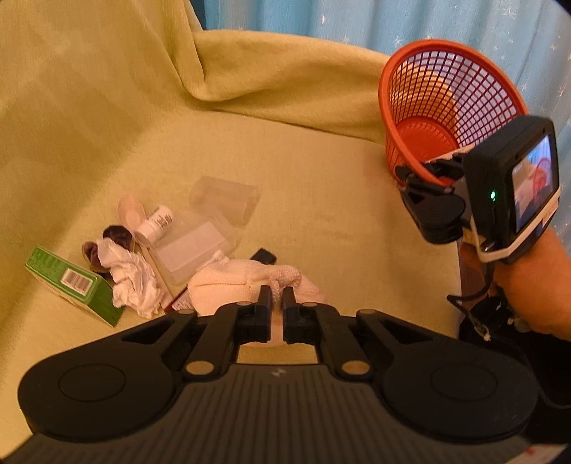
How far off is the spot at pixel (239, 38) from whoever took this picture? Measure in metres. 0.398 metres
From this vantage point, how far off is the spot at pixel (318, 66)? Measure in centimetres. 40.0 centimetres
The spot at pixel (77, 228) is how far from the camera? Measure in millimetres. 285 millimetres
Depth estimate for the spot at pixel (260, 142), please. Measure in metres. 0.431 metres
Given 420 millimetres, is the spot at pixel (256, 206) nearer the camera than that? Yes
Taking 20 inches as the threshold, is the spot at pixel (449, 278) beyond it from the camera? No
